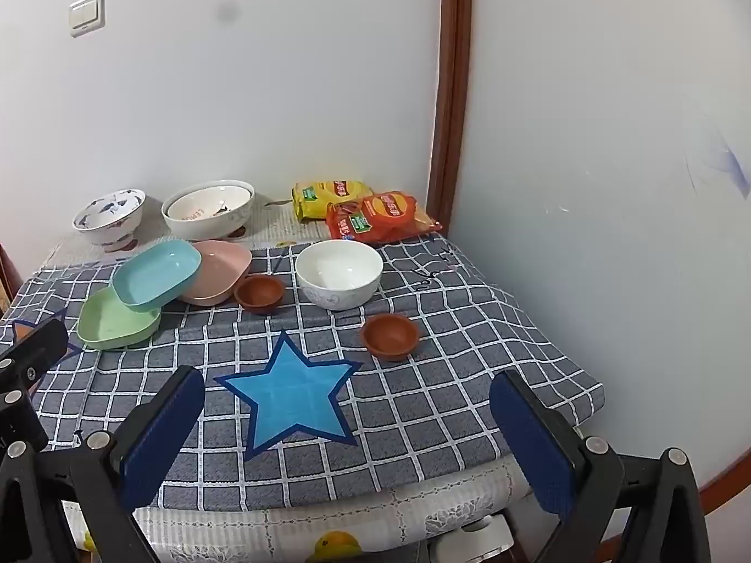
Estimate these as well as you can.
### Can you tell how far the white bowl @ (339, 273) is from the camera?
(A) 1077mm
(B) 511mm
B

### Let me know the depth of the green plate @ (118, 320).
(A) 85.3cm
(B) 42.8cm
B

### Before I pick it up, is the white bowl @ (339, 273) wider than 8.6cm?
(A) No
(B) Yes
B

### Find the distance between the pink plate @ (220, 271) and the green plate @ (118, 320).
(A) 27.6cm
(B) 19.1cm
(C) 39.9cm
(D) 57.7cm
B

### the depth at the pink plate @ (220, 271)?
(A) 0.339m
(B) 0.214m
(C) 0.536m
C

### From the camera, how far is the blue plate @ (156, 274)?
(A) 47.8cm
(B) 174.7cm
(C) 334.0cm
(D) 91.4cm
A

